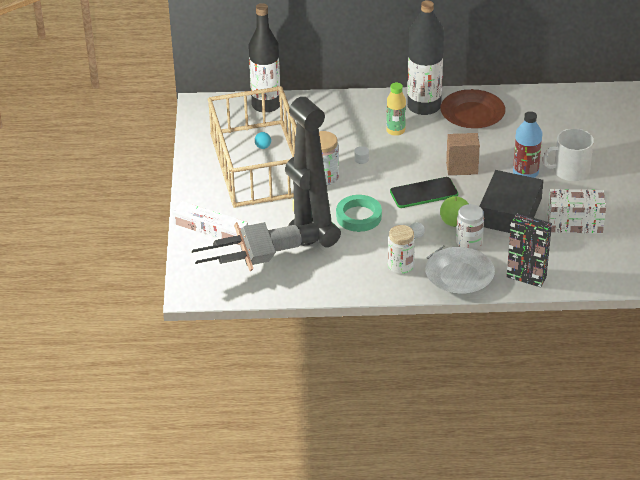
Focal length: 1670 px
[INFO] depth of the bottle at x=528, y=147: 403 cm
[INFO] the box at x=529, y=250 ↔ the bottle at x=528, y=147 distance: 38 cm
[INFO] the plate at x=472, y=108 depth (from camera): 431 cm
